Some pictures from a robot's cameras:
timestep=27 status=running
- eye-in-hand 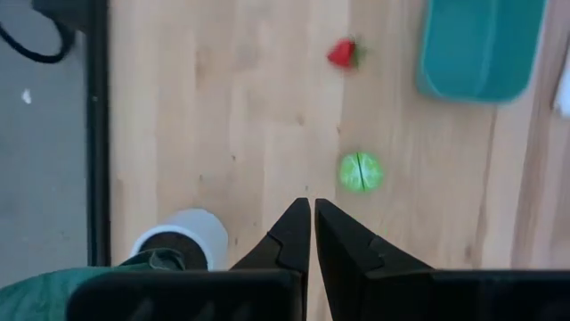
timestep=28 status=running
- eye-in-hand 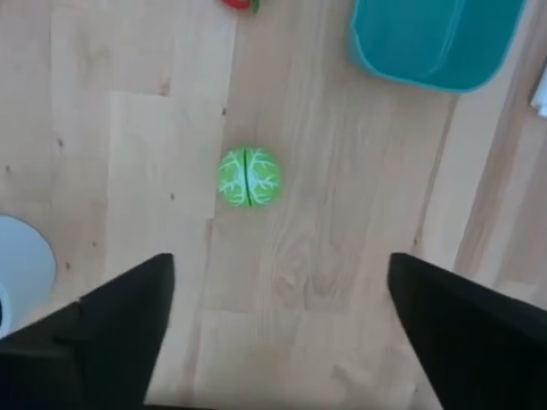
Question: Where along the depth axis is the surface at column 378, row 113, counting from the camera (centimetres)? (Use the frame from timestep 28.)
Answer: 31.4

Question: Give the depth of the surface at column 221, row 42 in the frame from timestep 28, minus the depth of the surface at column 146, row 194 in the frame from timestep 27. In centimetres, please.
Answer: -9.3

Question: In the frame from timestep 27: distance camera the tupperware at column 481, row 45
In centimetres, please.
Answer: 34.3

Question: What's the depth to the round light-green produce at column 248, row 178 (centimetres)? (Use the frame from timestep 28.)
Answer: 27.8

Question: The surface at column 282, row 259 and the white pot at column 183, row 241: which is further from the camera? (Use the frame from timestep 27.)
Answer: white pot at column 183, row 241

